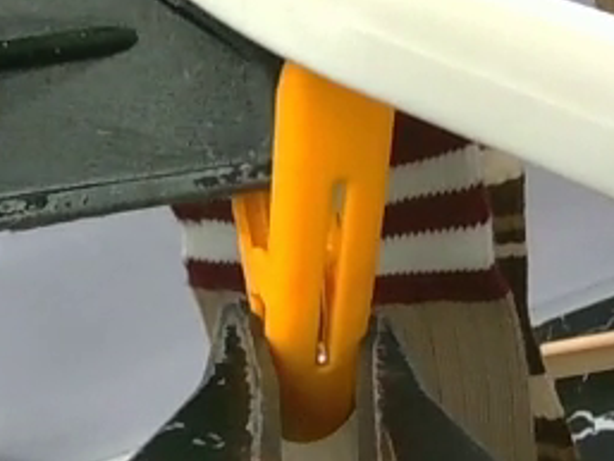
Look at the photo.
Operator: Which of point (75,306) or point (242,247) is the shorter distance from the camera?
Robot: Point (242,247).
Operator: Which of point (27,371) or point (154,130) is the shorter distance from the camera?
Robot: Point (154,130).
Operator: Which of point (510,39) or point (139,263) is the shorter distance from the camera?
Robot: Point (510,39).
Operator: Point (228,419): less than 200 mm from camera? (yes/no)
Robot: Yes.
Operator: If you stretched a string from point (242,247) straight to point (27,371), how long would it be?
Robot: 617 mm.
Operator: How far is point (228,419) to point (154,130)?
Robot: 45 mm.
